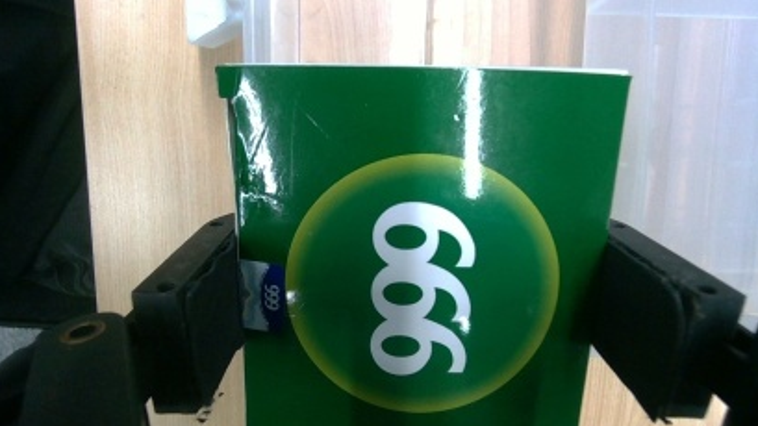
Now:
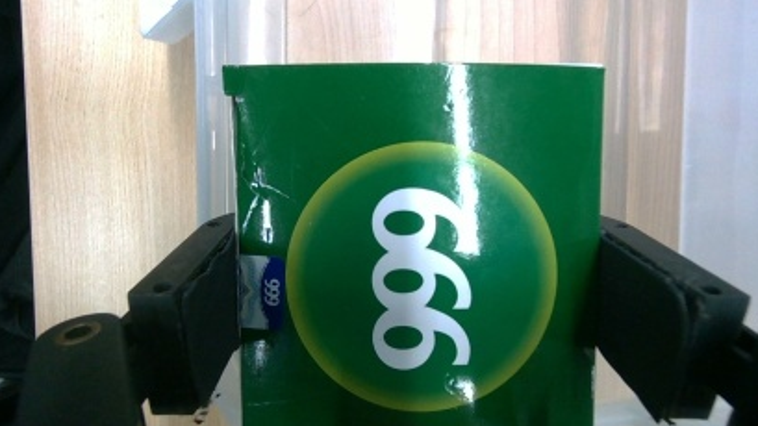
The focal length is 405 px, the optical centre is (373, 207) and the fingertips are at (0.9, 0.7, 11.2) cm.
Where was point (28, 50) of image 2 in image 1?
[82, 44]
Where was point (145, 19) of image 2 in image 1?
[192, 30]
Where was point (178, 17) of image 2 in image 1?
[222, 32]
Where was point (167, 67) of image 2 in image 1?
[198, 61]
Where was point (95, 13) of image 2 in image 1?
[137, 14]
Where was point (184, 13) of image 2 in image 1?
[229, 30]
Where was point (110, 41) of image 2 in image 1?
[150, 38]
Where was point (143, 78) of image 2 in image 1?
[178, 71]
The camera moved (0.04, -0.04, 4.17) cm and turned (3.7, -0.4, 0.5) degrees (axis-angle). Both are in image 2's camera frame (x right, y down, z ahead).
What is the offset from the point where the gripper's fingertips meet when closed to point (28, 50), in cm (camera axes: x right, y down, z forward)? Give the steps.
Match in image 1: (82, 44)
Lens distortion: small
Corrected for the turn = (82, 44) rotated by (-3.7, 0.4, -0.5) degrees = (92, 77)
Shift in x = 92 - 28 = 64 px
Pixels from centre = 92 - 373 = -281 px
Depth = (focal length · move right - pixels from centre · move ahead) / shift = (405 · 0.04 - (-281) · 4.17) / 64 = (16.2 - (-1171.77)) / 64 = 1187.97 / 64 = 18.6 cm
Right of the camera ≈ -16.0 cm
Down from the camera ≈ -7.3 cm
From the fingertips = (right, down, depth) - fingertips = (-16.0, -7.3, 18.6) - (0.9, 0.7, 11.2) = (-16.9, -8.0, 7.4) cm
Is that point where the fingertips would close? no
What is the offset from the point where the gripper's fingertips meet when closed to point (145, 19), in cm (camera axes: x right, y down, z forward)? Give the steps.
Match in image 1: (192, 30)
Lens distortion: small
Corrected for the turn = (192, 30) rotated by (-3.7, 0.4, -0.5) degrees = (199, 62)
Shift in x = 199 - 145 = 54 px
Pixels from centre = 199 - 373 = -174 px
Depth = (focal length · move right - pixels from centre · move ahead) / shift = (405 · 0.04 - (-174) · 4.17) / 54 = (16.2 - (-725.58)) / 54 = 741.78 / 54 = 13.7 cm
Right of the camera = (x - centre x) · depth / focal length = (145 - 373) · 13.7 / 405 = -7.7 cm
Down from the camera = (y - centre y) · depth / focal length = (19 - 207) · 13.7 / 405 = -6.4 cm
From the fingertips = (right, down, depth) - fingertips = (-7.7, -6.4, 13.7) - (0.9, 0.7, 11.2) = (-8.6, -7.1, 2.5) cm
Is that point where the fingertips would close? no
